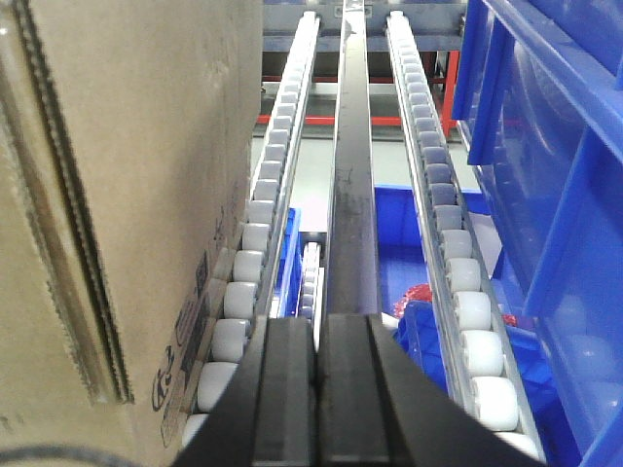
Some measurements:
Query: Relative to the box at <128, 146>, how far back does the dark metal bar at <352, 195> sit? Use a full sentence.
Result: From the camera, the dark metal bar at <352, 195> is more distant than the box at <128, 146> by 30.2cm.
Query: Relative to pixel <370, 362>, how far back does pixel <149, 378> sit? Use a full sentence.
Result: From the camera, pixel <149, 378> is more distant than pixel <370, 362> by 9.2cm.
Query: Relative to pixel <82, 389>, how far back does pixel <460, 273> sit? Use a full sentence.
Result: From the camera, pixel <460, 273> is more distant than pixel <82, 389> by 20.4cm.
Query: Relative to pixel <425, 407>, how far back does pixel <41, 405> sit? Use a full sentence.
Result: From the camera, pixel <41, 405> is more distant than pixel <425, 407> by 9.5cm.
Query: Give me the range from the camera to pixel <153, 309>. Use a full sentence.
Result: Pixel <153, 309> sits 18.0cm from the camera.
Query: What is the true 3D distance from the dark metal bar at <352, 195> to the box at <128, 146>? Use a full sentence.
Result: From the dark metal bar at <352, 195> to the box at <128, 146> it is 31.6cm.
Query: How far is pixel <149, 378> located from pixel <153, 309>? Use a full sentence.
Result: A straight line from pixel <149, 378> to pixel <153, 309> would be 2.8cm long.
